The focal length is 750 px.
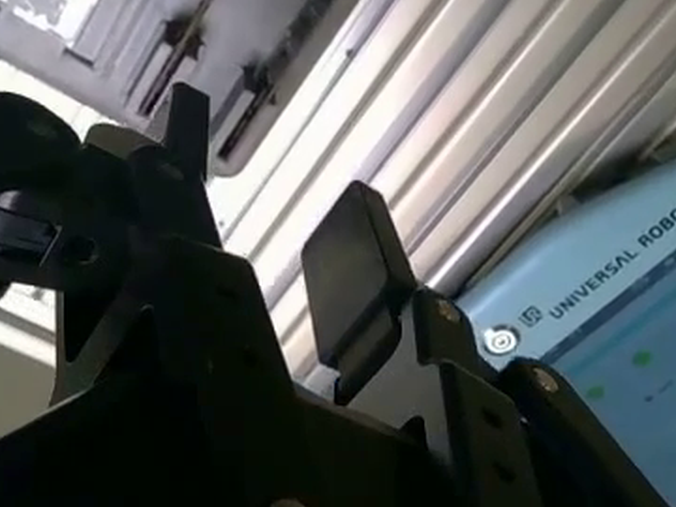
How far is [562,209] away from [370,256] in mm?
223

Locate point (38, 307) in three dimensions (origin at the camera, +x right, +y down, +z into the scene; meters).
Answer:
(-0.148, 0.027, 0.356)

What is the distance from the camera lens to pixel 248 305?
0.089m

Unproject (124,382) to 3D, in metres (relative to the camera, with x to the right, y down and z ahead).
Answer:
(-0.023, 0.014, 0.080)

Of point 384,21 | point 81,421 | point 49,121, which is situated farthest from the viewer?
point 384,21

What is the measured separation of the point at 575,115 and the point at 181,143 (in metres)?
0.248

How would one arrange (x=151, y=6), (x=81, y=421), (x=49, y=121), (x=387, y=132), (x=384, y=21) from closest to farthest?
(x=81, y=421)
(x=49, y=121)
(x=151, y=6)
(x=384, y=21)
(x=387, y=132)

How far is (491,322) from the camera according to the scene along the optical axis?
13.69 inches

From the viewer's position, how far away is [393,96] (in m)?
0.317

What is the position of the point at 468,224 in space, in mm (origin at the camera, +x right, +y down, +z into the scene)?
(60, -14, 356)

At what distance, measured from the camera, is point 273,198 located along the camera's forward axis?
1.106 ft

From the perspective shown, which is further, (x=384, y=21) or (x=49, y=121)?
(x=384, y=21)

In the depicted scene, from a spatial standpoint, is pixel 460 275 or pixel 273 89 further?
pixel 460 275

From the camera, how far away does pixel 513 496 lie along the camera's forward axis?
8.2cm

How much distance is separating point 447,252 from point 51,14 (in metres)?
0.208

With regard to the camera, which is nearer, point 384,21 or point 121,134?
point 121,134

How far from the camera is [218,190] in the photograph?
0.333m

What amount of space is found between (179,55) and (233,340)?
0.721 ft

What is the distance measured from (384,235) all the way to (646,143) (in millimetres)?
244

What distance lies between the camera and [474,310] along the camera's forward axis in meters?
0.345

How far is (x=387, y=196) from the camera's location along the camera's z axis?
34.2cm

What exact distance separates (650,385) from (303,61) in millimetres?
233

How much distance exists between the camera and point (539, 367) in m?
0.120
